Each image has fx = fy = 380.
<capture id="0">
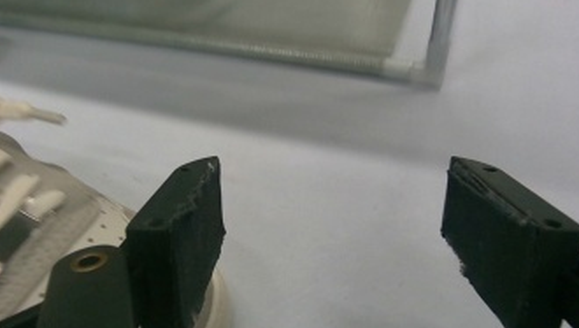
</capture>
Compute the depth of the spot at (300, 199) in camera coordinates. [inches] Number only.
6.9
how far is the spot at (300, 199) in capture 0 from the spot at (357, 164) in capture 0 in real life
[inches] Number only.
1.3
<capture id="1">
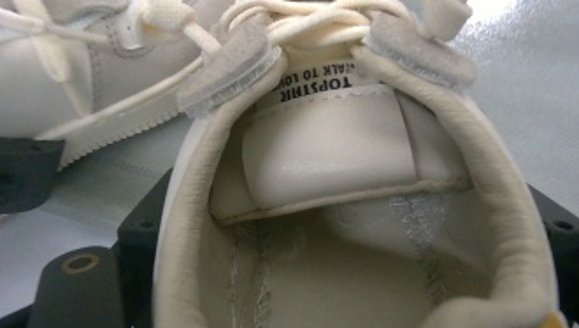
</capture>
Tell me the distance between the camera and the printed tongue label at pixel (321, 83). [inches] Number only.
3.1
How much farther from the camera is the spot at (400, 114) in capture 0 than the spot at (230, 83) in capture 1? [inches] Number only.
5.1
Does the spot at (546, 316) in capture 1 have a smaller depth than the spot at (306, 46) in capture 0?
Yes.
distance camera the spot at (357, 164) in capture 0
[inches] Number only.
7.3
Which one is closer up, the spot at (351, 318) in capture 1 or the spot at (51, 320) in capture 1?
spot at (51, 320) in capture 1
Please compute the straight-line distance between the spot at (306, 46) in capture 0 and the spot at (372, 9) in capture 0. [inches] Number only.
2.6
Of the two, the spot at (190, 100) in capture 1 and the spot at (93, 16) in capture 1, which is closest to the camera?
spot at (190, 100) in capture 1
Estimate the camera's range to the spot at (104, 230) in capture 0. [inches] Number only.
4.7
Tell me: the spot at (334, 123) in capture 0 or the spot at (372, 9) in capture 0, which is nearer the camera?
spot at (334, 123) in capture 0
